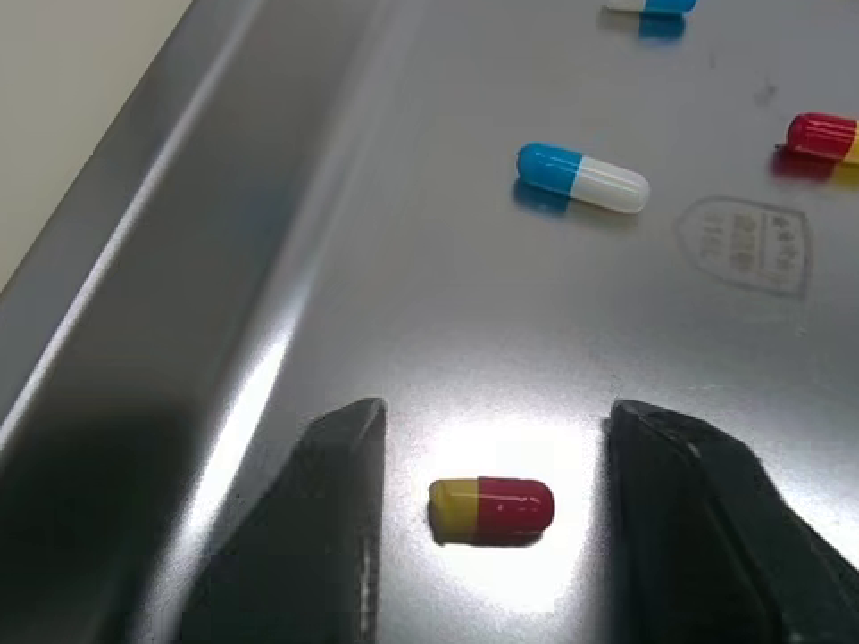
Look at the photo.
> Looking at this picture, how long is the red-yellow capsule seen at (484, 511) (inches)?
0.6 inches.
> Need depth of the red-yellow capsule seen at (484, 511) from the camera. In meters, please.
0.092 meters.
